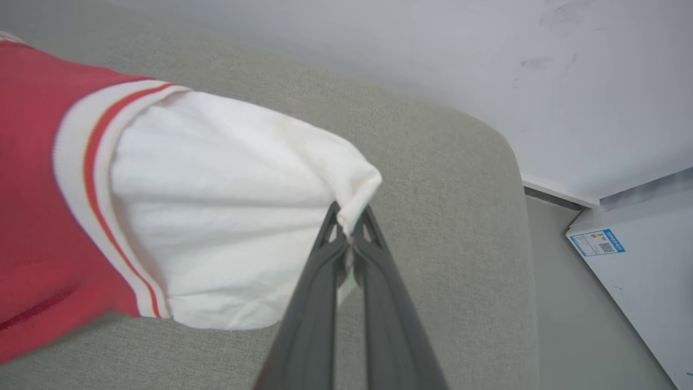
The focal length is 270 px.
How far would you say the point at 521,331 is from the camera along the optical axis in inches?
11.24

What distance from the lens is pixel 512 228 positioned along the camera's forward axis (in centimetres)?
33.4

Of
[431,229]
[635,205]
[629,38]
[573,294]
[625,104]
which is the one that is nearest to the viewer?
[431,229]

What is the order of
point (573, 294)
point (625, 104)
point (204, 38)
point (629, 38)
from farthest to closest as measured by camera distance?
point (573, 294), point (625, 104), point (629, 38), point (204, 38)

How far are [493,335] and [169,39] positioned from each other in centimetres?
50.5

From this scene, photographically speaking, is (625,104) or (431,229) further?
(625,104)

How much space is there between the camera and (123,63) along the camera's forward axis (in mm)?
281

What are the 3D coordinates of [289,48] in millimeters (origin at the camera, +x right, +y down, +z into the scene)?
(-110, -279, 504)

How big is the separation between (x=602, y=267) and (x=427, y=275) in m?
0.800

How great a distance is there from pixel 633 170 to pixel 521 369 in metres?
0.684

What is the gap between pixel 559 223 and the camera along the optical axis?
0.815m

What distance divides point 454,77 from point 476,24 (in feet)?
0.334

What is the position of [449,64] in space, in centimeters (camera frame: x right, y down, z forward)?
(18.8, -23.4, 47.7)

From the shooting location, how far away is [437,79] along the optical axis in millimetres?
507

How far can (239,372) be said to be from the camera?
20.7 centimetres

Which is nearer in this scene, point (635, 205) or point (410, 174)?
point (410, 174)

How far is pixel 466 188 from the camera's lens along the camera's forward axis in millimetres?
331

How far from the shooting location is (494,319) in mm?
279

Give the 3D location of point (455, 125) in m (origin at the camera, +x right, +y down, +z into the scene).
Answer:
(0.157, -0.098, 0.378)

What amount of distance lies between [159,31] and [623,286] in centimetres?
116.3

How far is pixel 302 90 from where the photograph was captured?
0.326m

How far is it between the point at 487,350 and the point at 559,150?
0.571m

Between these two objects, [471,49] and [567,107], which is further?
[567,107]
